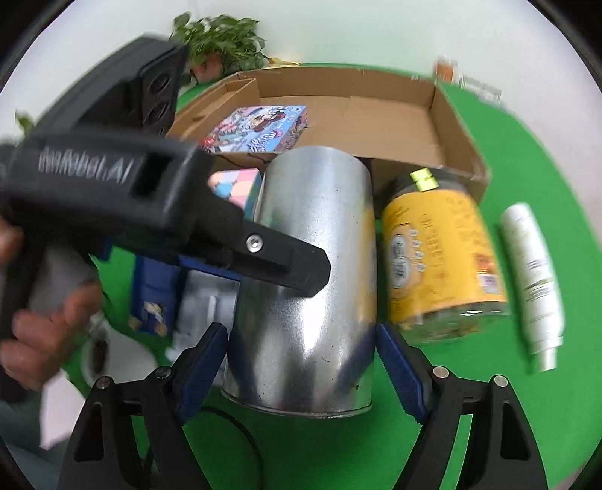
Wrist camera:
Is the colourful flat pack seen at <260, 128> further back in the scene than the shiny metal can seen at <313, 344>? Return a boolean. True
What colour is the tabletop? Bright green.
Which is nearer in depth, the yellow jar seen at <440, 260> or the cardboard box seen at <376, 113>? The yellow jar
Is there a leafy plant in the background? Yes, there is a leafy plant in a pot at the back.
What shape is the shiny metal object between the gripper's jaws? It is a cylinder.
